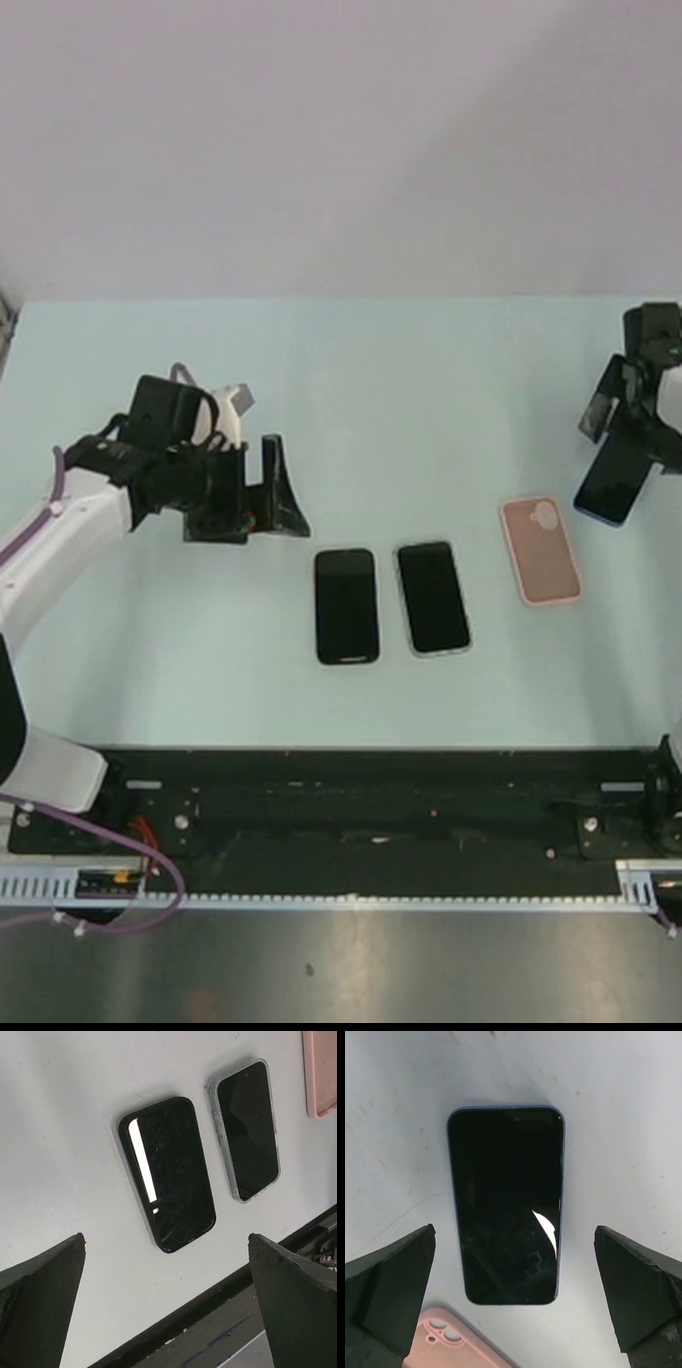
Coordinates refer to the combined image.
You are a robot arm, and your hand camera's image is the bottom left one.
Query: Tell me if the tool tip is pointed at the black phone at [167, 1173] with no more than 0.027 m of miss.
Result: Nope.
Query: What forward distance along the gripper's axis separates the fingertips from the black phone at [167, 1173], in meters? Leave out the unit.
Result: 0.120
